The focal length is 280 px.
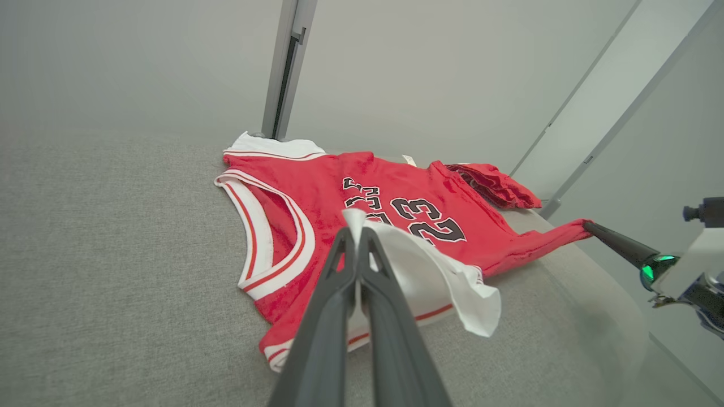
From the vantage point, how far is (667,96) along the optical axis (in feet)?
2.706

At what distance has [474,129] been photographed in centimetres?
96.0

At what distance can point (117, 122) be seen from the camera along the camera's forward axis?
55.4 centimetres

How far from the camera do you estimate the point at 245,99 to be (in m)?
0.632

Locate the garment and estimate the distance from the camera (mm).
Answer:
(362,193), 365 mm

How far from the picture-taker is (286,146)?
16.43 inches

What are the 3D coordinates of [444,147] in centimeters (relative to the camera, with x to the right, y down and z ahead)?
(29.1, -24.5, 97.0)

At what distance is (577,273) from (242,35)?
2.504 feet

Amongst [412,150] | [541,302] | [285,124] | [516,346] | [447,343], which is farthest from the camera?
[412,150]

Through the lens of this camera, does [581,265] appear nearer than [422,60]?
Yes

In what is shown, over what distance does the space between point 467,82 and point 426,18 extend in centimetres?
24.2

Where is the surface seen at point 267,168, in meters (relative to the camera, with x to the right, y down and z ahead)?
(-0.114, -0.059, 0.335)

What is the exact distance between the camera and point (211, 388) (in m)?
0.156

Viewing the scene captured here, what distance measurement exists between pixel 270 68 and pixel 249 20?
9.7 cm

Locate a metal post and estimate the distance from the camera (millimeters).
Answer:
(285, 68), 631 millimeters

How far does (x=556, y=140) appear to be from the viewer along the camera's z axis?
42.64 inches

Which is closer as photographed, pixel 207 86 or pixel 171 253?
pixel 171 253

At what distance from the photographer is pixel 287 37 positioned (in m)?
0.589

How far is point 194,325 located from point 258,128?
2.000 feet
